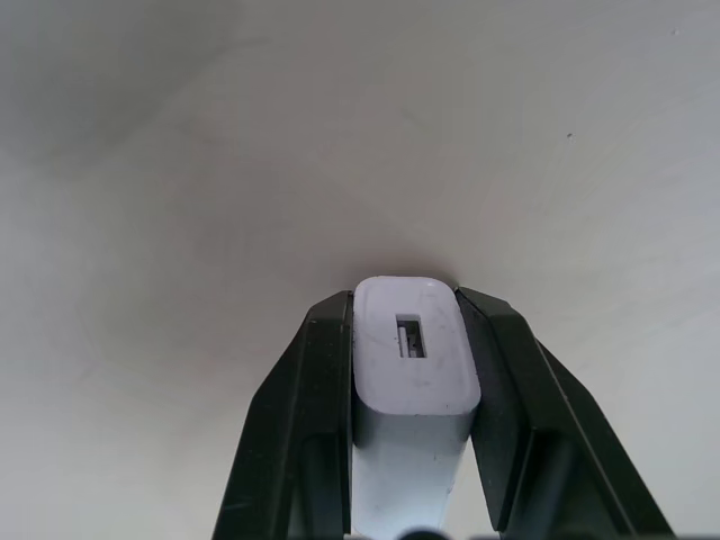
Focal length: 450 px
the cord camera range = can't see any cord
